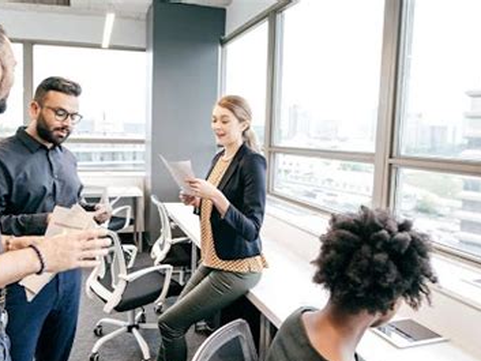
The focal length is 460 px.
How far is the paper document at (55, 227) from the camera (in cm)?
125.2
